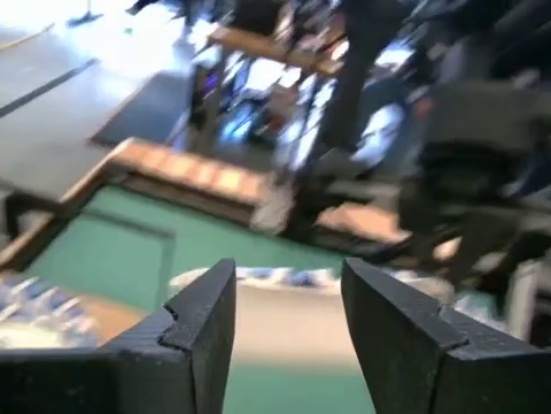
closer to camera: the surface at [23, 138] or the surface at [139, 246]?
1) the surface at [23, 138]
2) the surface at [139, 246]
2
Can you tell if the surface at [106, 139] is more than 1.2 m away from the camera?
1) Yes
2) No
1
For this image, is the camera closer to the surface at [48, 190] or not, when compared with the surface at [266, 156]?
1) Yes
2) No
1
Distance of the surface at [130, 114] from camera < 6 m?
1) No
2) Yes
2
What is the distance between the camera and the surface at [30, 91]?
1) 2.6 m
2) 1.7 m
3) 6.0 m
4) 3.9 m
1
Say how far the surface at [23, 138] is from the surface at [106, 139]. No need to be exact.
0.5 m
